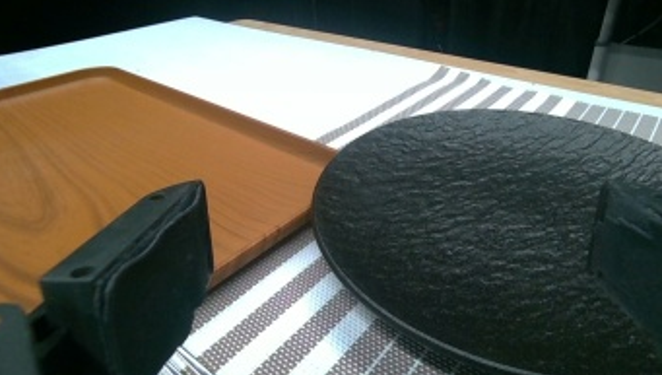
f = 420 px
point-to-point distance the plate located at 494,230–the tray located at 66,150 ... 30.8 cm
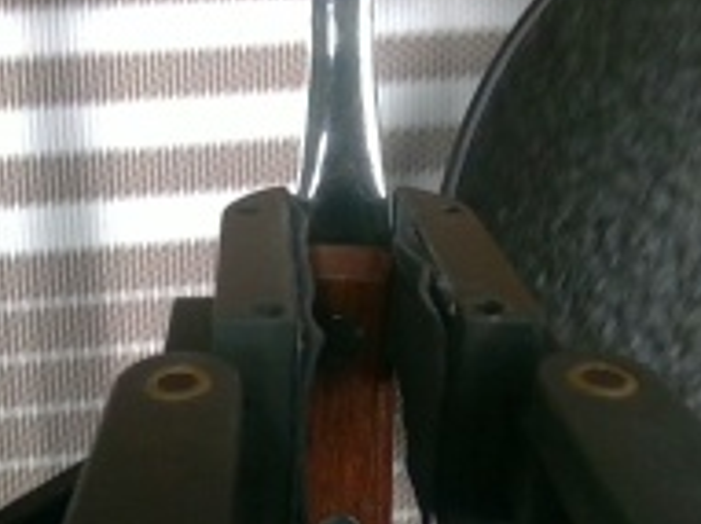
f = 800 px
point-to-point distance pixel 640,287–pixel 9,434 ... 15.8 cm
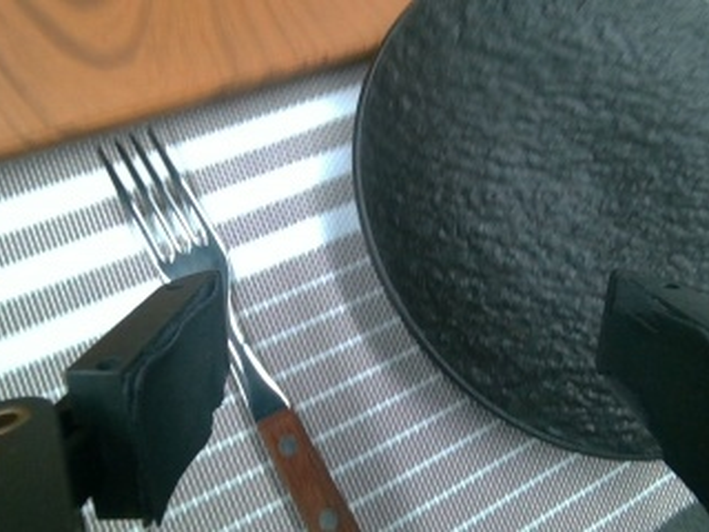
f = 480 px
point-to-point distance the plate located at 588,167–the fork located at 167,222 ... 16.9 cm
